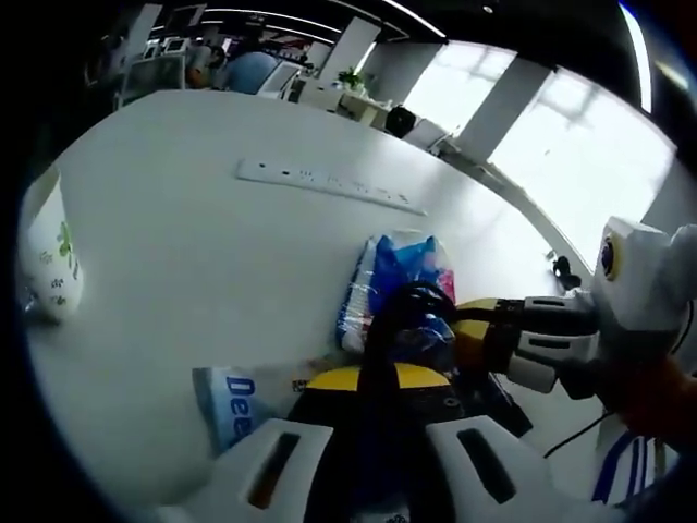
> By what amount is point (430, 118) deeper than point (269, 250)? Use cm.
It's 287.0cm deeper.
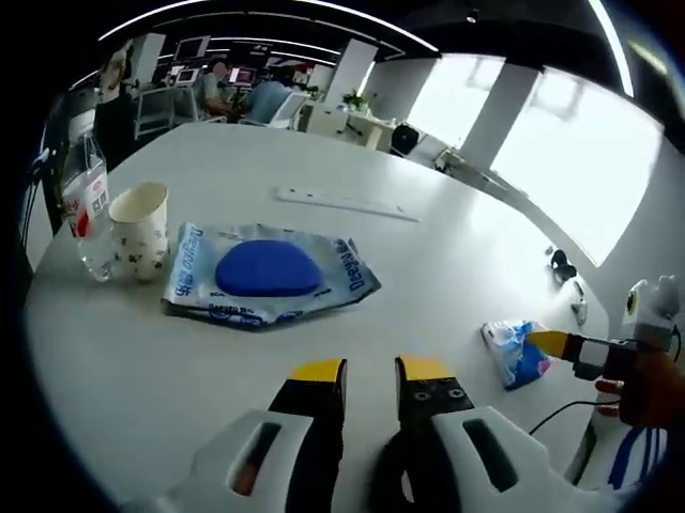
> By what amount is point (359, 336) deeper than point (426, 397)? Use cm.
It's 14.7cm deeper.
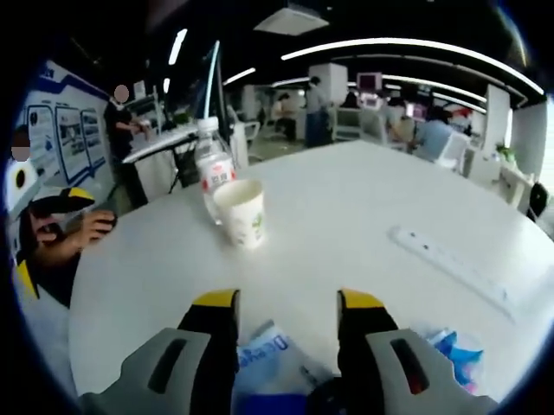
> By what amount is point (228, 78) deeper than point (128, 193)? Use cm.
It's 235.5cm deeper.
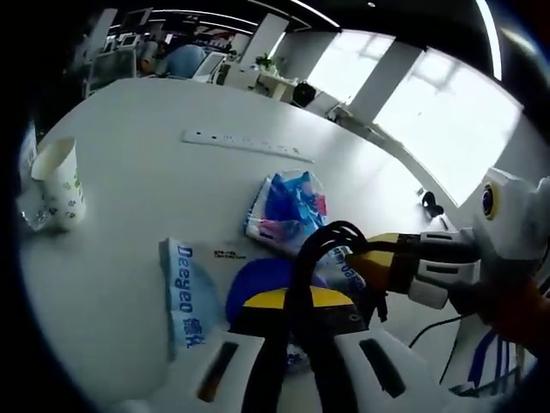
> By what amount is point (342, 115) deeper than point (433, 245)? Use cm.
It's 242.6cm deeper.
